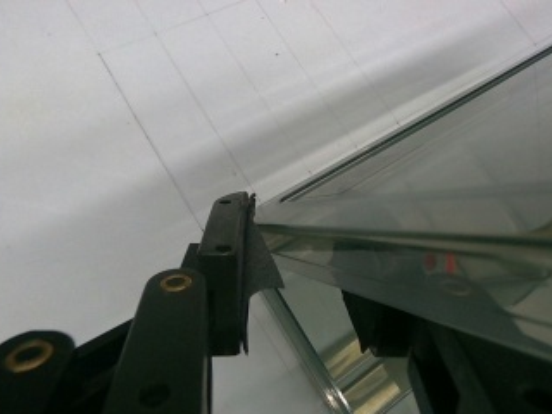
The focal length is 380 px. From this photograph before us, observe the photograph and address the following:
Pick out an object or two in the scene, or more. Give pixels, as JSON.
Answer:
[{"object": "lid", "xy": [445, 247]}]

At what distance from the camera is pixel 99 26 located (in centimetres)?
22.6

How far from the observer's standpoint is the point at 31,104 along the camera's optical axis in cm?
18.1

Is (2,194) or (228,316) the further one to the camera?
(2,194)

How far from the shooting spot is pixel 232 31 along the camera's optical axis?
10.26 inches

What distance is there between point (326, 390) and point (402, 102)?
0.665 feet

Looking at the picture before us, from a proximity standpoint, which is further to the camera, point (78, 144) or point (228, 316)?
point (78, 144)

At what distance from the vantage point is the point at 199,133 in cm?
22.8

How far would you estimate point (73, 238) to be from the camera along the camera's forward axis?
16.1 cm

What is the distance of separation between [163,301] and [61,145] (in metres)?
0.149

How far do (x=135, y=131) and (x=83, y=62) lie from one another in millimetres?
52

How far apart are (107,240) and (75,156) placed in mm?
48

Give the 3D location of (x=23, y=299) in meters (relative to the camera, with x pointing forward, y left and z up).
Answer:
(0.141, 0.099, -0.036)

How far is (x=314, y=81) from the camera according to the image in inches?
10.50

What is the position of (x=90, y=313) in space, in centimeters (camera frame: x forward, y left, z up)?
(15.1, 7.7, -4.4)

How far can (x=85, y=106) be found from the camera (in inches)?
7.74

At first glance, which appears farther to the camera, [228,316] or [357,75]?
[357,75]

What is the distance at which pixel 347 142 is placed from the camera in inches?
10.15
